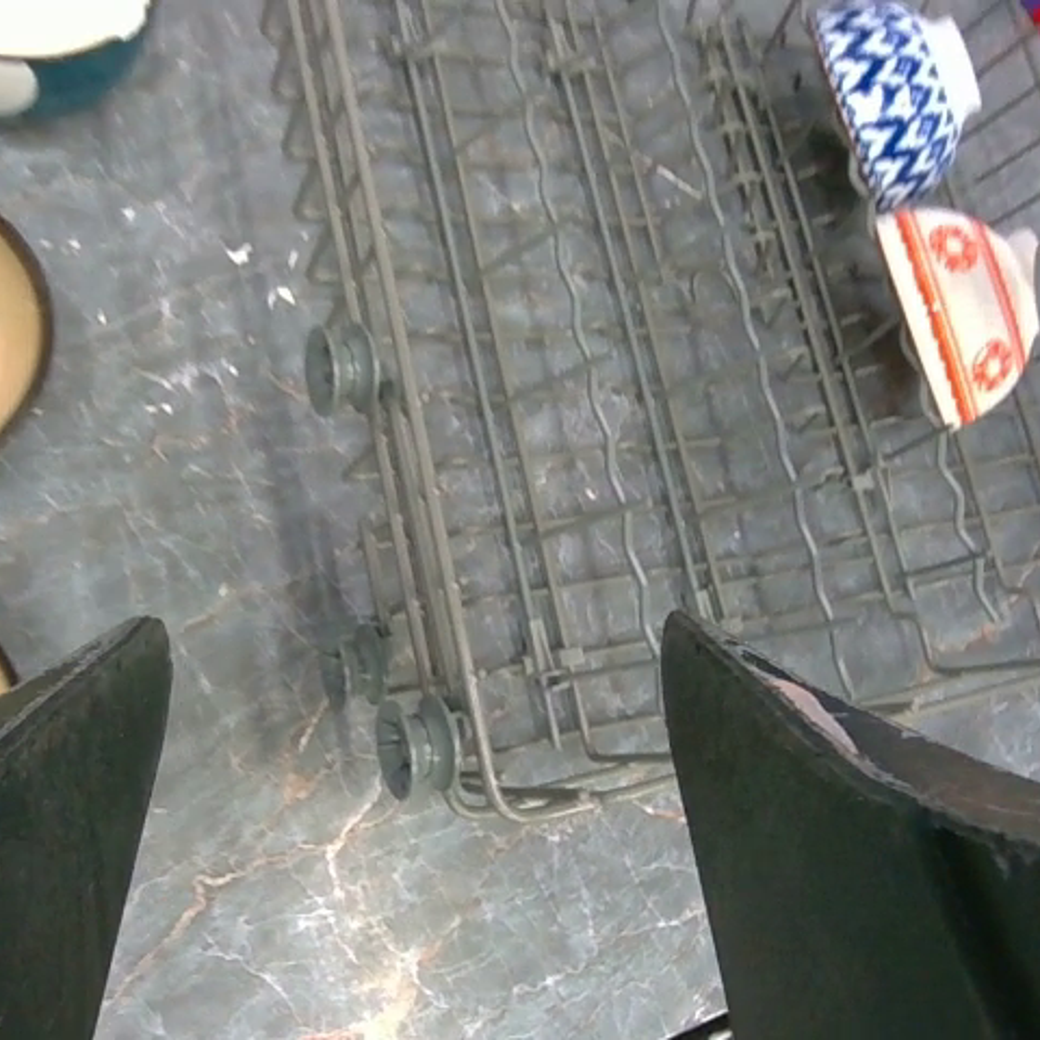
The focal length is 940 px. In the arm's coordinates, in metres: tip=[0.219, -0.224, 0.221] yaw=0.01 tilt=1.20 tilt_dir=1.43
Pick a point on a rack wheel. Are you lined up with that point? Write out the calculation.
Rack wheel: pixel (419, 735)
Spot straight below the gripper: (210, 733)
Offset right in the picture ≈ 0.046 m
Offset up in the picture ≈ -0.006 m
Picture right, in the arm's axes = (cos(yaw), sin(yaw)) = (cos(0.01), sin(0.01)) = (1.000, 0.010)
Picture up, in the arm's axes = (-sin(yaw), cos(yaw)) = (-0.010, 1.000)
Move = offset right · picture right + offset up · picture up = 0.046 · (1.000, 0.010) + (-0.006) · (-0.010, 1.000) = (0.046, -0.006) m
New position = tip + move = (0.219, -0.224) + (0.046, -0.006) = (0.265, -0.230) m
Length of the move = √(0.046² + (-0.006)²) = 0.046 m
Lined up (within 0.02 m)? 0.046 ≥ 0.02, so no
